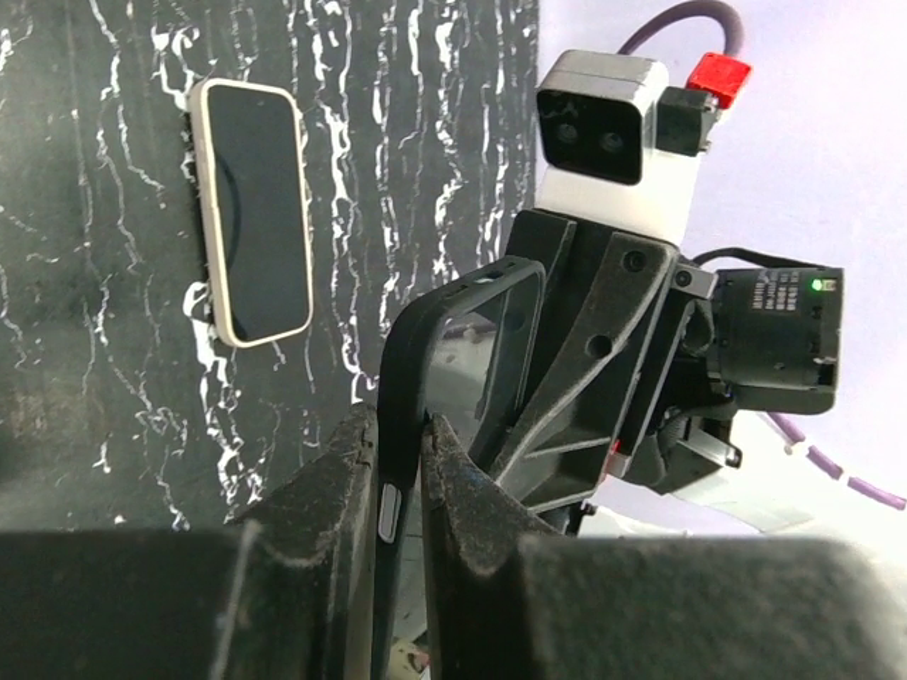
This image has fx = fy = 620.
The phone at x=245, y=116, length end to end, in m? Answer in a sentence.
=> At its longest, the phone at x=245, y=116 measures roughly 0.151 meters.
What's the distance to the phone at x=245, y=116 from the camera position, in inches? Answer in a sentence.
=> The phone at x=245, y=116 has a depth from the camera of 13.8 inches.
